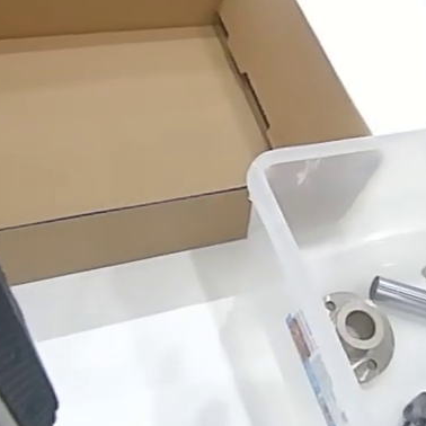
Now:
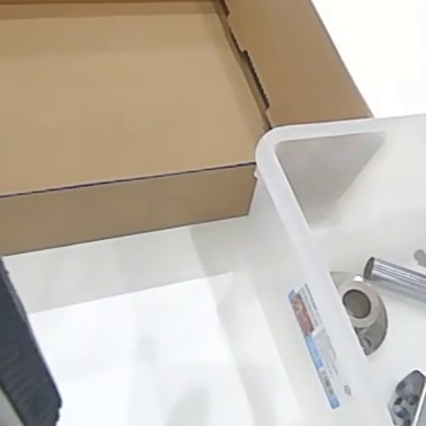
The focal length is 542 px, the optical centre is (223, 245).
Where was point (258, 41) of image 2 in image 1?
[257, 62]
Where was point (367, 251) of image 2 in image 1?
[372, 270]
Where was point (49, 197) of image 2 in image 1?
[45, 228]
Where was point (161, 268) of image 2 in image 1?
[162, 294]
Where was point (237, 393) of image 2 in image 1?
[240, 419]
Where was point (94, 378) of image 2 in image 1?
[95, 406]
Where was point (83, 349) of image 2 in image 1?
[85, 378]
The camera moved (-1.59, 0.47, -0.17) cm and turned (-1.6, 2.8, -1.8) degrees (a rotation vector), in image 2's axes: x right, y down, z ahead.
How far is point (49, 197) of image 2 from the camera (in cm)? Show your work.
Match in image 1: (45, 228)
Lens distortion: small
Corrected for the turn = (45, 228) rotated by (1.6, -2.8, 1.8) degrees = (16, 206)
Shift in x = 16 - 49 = -33 px
Pixels from centre = 16 - 223 = -207 px
Depth = (focal length · move right - pixels from centre · move ahead) / shift = (542 · (-1.59) - (-207) · (-0.17)) / (-33) = (-861.78 - 35.19) / (-33) = -896.97 / (-33) = 27.2 cm
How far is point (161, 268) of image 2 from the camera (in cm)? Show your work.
Match in image 1: (162, 294)
Lens distortion: small
Corrected for the turn = (162, 294) rotated by (1.6, -2.8, 1.8) degrees = (134, 277)
Shift in x = 134 - 161 = -27 px
Pixels from centre = 134 - 223 = -89 px
Depth = (focal length · move right - pixels from centre · move ahead) / shift = (542 · (-1.59) - (-89) · (-0.17)) / (-27) = (-861.78 - 15.13) / (-27) = -876.91 / (-27) = 32.5 cm
